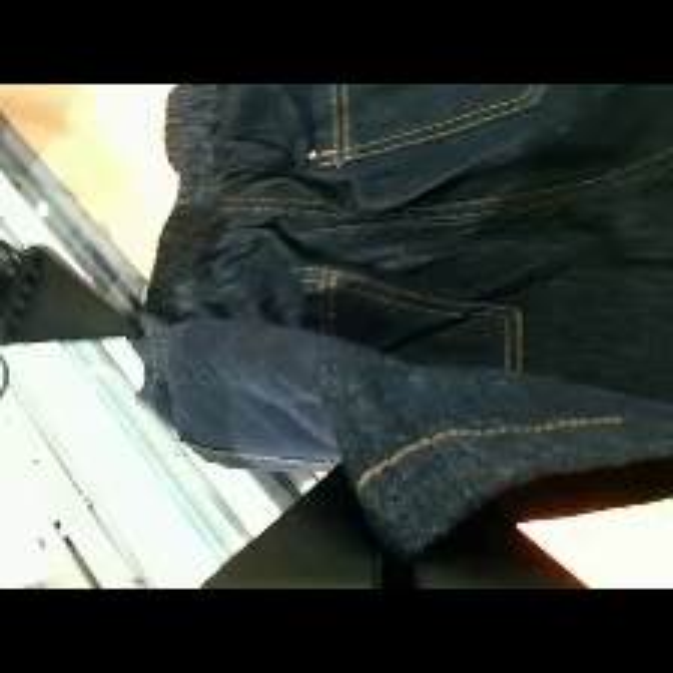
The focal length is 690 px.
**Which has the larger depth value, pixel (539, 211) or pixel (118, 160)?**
Pixel (118, 160)

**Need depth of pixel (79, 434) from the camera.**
0.444m

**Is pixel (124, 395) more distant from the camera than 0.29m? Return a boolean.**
True

